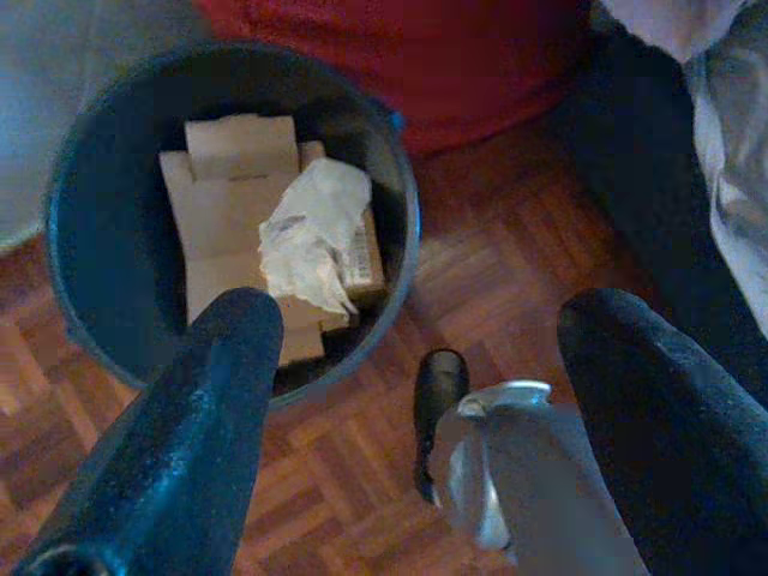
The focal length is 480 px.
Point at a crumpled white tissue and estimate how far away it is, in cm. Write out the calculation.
Location: (316, 234)
Endpoints: (302, 300), (325, 158)
Span in the image = sqrt((325 - 302)^2 + (300 - 158)^2) = 144 px
True span: about 14.9 cm
Depth = focal length * true span / span in the image = 480 * 14.9 / 144 = 49.7 cm
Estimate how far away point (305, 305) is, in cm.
51.4
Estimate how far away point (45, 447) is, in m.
0.64
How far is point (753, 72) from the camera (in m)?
0.33
